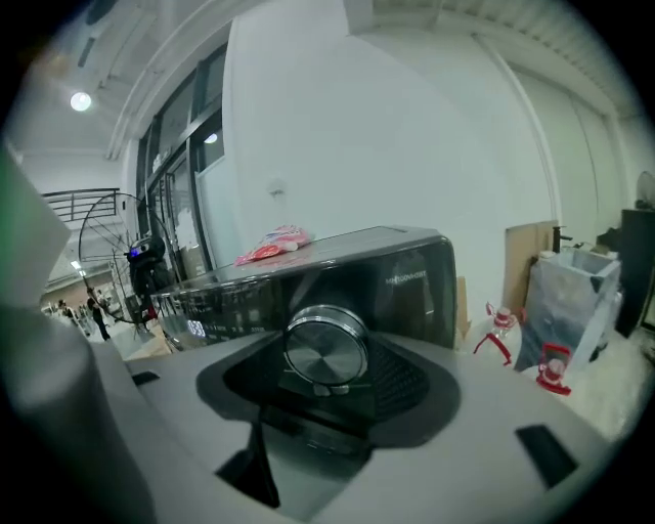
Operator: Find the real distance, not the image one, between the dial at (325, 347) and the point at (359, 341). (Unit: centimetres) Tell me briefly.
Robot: 2.3 centimeters or so.
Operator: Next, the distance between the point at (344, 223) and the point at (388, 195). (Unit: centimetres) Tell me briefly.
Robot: Straight line: 27.9 centimeters.
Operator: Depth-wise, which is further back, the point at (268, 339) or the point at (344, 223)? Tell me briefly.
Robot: The point at (344, 223), by depth.
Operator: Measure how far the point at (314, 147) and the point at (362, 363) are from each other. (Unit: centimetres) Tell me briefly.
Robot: approx 99.8 centimeters
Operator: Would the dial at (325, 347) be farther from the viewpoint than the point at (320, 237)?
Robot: Nope
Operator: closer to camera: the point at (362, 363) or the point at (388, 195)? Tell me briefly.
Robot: Looks like the point at (362, 363).
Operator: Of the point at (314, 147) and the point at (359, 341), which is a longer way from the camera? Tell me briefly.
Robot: The point at (314, 147) is more distant.
